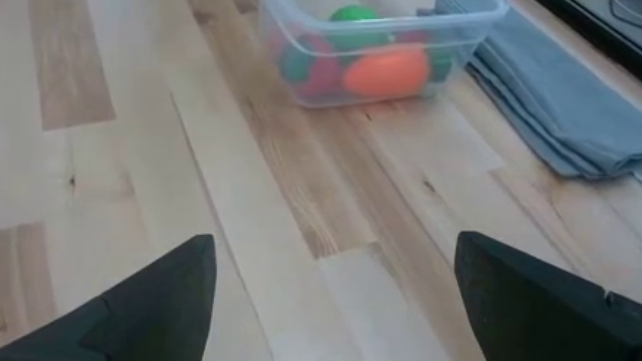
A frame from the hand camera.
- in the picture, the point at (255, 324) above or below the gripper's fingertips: Below
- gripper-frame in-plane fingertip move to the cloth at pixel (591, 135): Right: 22.7 cm, down: 5.1 cm
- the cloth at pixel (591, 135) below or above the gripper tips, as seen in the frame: Above
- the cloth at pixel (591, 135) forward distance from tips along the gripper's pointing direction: 26.7 cm
